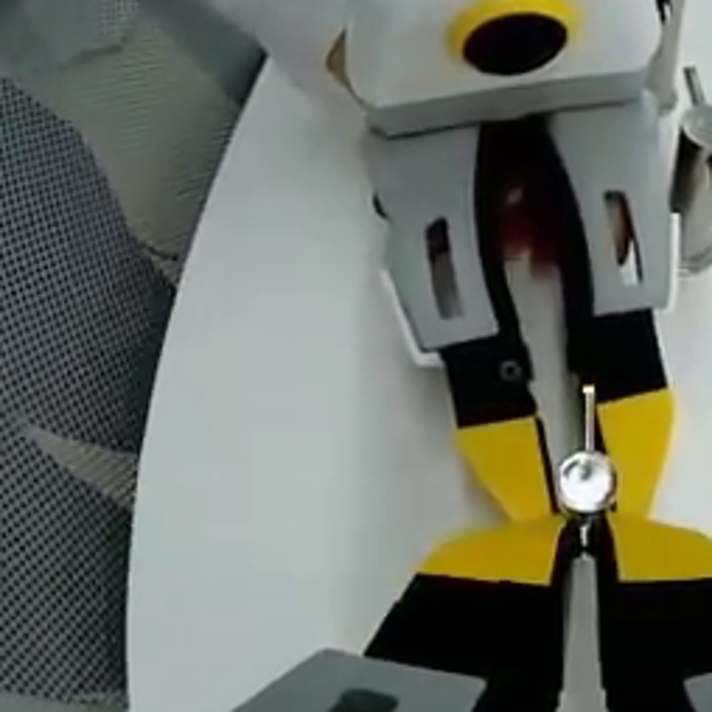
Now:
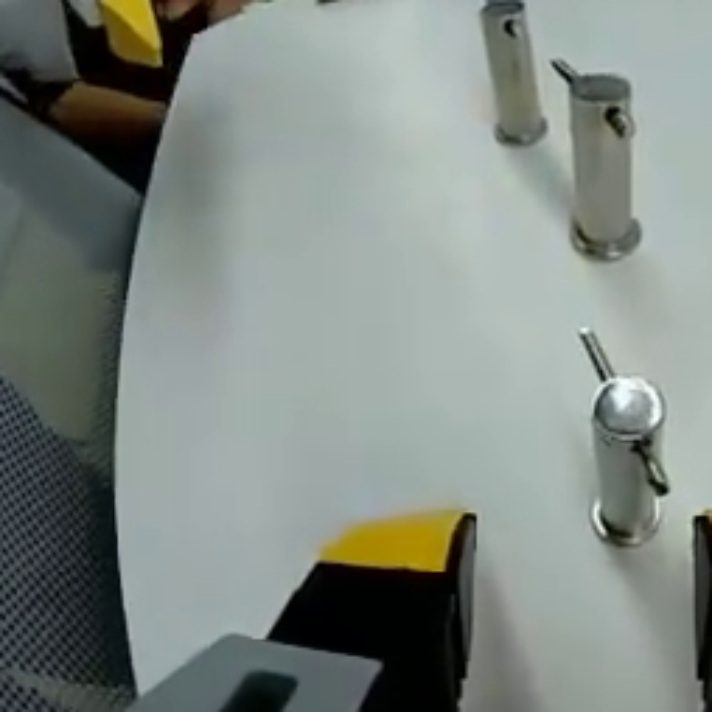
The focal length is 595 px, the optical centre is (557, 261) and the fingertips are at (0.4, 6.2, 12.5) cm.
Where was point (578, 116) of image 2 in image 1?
[685, 146]
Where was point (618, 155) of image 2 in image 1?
[710, 198]
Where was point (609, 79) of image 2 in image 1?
out of view
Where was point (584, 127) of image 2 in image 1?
[690, 154]
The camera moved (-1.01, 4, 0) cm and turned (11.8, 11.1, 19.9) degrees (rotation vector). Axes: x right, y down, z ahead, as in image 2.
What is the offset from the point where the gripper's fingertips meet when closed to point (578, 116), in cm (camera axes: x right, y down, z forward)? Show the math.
Match in image 1: (685, 146)
Lens distortion: small
With the camera's turn undone = (685, 146) rotated by (-11.8, -11.1, -19.9) degrees = (544, 253)
Parallax in y = 253 - 116 = 137 px
Pixels from centre = 253 - 261 = -8 px
Depth = (focal length * move down - pixels from centre * move ahead) / parallax = (595 * 4 - (-8) * 0) / 137 = (2380 - 0) / 137 = 2380 / 137 = 17.4 cm
Right of the camera = (x - centre x) * depth / focal length = (578 - 557) * 17.4 / 595 = 0.6 cm
Down from the camera = (y - centre y) * depth / focal length = (116 - 261) * 17.4 / 595 = -4.2 cm
From the fingertips = (right, down, depth) - fingertips = (0.6, -4.2, 17.4) - (0.4, 6.2, 12.5) = (0.2, -10.4, 4.9) cm
Would the fingertips close on that exact spot? no
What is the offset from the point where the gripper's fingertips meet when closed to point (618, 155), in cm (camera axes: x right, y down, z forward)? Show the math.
Match in image 1: (710, 198)
Lens distortion: small
With the camera's turn undone = (710, 198) rotated by (-11.8, -11.1, -19.9) degrees = (584, 292)
Parallax in y = 292 - 155 = 137 px
Pixels from centre = 292 - 261 = 31 px
Depth = (focal length * move down - pixels from centre * move ahead) / parallax = (595 * 4 - 31 * 0) / 137 = (2380 - 0) / 137 = 2380 / 137 = 17.4 cm
Right of the camera = (x - centre x) * depth / focal length = (618 - 557) * 17.4 / 595 = 1.8 cm
Down from the camera = (y - centre y) * depth / focal length = (155 - 261) * 17.4 / 595 = -3.1 cm
From the fingertips = (right, down, depth) - fingertips = (1.8, -3.1, 17.4) - (0.4, 6.2, 12.5) = (1.4, -9.3, 4.9) cm
Would the fingertips close on that exact spot? no
